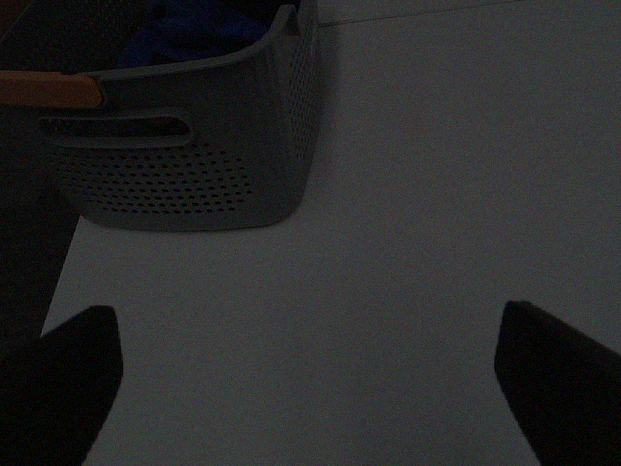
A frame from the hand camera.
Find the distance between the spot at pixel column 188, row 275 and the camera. 0.436 meters
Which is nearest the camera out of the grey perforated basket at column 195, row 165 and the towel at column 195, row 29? the grey perforated basket
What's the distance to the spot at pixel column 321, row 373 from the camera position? 0.365 meters
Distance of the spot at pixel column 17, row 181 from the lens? 1.559 meters
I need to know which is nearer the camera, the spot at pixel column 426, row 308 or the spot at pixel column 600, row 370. the spot at pixel column 600, row 370
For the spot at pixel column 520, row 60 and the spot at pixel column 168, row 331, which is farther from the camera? the spot at pixel column 520, row 60
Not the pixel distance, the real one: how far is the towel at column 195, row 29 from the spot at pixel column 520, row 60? 0.382 meters
